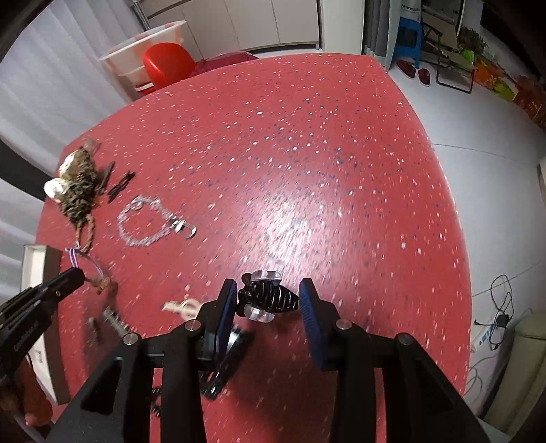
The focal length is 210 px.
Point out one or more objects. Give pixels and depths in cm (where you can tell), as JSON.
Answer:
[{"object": "box", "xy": [34, 268]}, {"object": "lilac hair tie", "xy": [86, 263]}, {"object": "tabletop", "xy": [341, 152], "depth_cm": 19.0}]

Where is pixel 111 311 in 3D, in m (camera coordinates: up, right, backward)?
(-0.096, -0.178, -0.166)

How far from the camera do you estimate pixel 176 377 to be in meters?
0.043

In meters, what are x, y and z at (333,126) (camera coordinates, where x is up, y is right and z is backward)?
(0.101, 0.064, -0.202)

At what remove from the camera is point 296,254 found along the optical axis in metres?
0.165

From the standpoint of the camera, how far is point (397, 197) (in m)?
0.167

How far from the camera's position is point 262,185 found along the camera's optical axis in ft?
0.621

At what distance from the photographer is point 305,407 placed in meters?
0.120

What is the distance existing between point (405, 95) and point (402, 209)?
4.157 ft

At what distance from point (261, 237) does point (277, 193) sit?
0.136 ft

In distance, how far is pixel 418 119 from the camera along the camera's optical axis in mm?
193

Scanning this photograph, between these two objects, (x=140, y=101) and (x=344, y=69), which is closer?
(x=344, y=69)

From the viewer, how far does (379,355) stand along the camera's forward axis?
0.057 metres

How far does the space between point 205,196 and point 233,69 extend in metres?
0.238

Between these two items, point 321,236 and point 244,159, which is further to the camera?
point 244,159

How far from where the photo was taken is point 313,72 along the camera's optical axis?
0.244 m

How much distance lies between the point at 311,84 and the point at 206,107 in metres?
0.141
